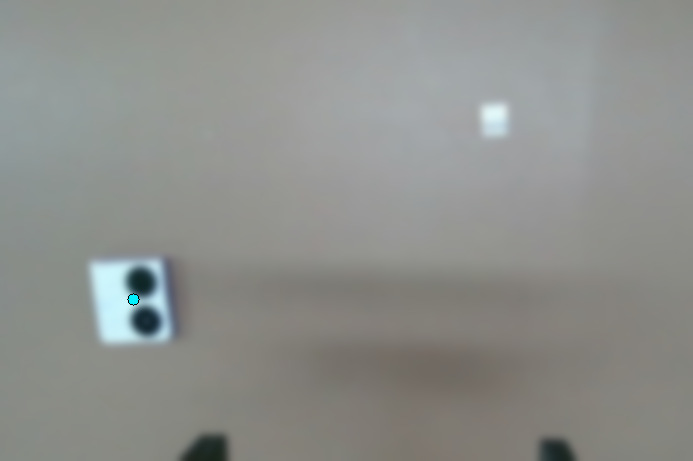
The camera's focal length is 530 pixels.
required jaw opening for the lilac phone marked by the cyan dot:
8 cm
